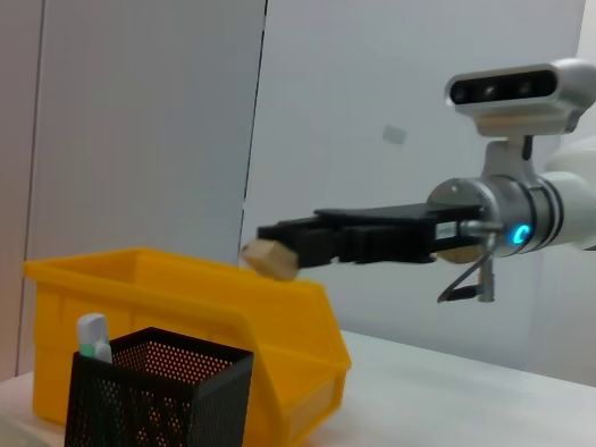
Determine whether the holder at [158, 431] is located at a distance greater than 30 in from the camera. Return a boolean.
false

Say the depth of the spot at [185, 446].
0.333 m

